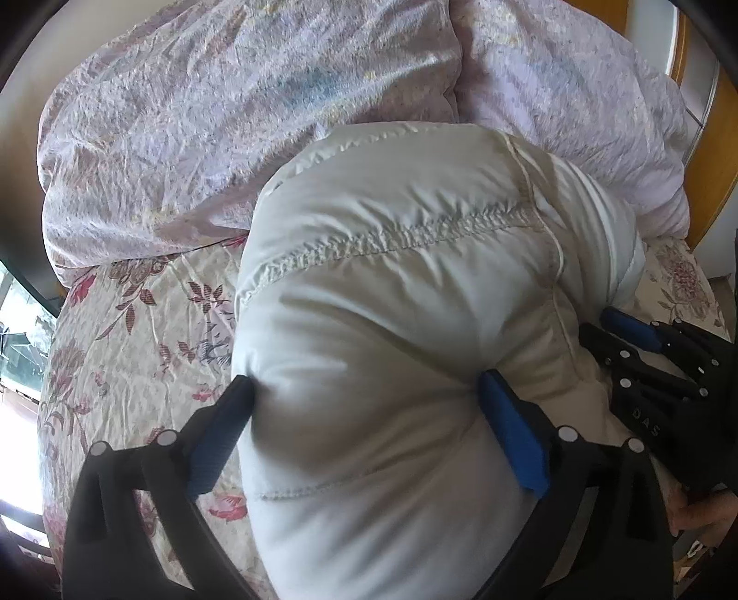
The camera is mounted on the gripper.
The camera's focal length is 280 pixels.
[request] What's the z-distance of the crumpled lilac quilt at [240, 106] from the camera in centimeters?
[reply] 19.0 cm
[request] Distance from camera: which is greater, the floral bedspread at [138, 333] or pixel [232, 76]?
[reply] the floral bedspread at [138, 333]
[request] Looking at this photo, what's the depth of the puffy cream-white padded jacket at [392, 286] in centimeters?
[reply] 9.8 cm
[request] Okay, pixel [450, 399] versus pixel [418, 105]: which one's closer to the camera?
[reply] pixel [450, 399]
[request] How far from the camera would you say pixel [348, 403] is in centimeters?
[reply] 8.5 cm
